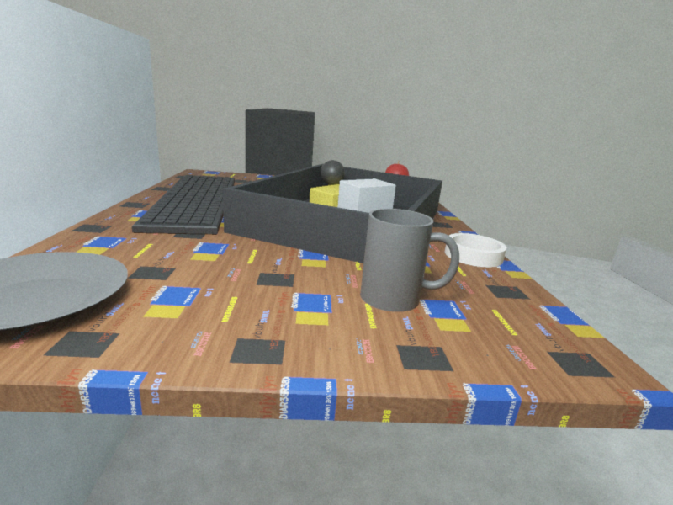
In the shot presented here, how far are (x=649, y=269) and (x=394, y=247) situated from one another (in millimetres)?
2590

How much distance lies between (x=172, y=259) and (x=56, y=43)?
494 mm

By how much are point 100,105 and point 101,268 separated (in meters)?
0.562

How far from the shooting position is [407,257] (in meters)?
0.420

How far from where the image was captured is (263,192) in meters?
0.725

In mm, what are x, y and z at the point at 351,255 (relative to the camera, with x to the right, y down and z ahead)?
(22, 4, 576)

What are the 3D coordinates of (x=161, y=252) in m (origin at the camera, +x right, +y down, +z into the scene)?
(-0.250, -0.001, 0.553)

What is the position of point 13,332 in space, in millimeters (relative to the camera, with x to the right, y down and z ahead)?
(-292, 73, 350)

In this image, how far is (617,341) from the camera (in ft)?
5.636

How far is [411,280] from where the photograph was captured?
0.434 m

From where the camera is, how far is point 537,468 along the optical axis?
1.053m

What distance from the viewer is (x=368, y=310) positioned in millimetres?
442

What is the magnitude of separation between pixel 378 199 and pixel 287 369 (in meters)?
0.504

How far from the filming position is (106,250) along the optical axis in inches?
21.37

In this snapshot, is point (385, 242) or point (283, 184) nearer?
point (385, 242)

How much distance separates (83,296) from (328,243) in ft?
1.035

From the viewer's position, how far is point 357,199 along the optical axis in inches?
29.47

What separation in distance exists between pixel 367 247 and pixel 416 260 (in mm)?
59

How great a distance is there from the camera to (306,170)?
87.7 centimetres

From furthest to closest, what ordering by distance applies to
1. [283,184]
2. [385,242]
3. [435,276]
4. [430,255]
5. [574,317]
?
[283,184] > [430,255] > [435,276] > [574,317] > [385,242]

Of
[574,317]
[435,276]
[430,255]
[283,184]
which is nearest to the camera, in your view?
[574,317]

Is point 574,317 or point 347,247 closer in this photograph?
point 574,317
